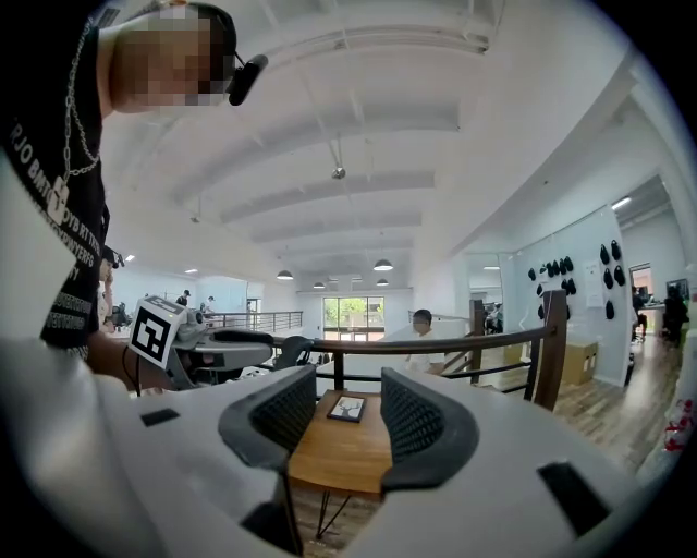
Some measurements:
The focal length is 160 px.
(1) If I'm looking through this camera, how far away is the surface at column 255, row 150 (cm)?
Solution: approx. 200.7 cm
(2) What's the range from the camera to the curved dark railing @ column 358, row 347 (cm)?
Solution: approx. 94.9 cm
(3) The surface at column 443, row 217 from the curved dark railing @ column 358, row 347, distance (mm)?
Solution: approx. 2975 mm
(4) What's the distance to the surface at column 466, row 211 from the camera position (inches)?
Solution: approx. 74.4 in
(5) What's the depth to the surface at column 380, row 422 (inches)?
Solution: approx. 22.8 in
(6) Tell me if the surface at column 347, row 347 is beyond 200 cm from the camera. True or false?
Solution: false
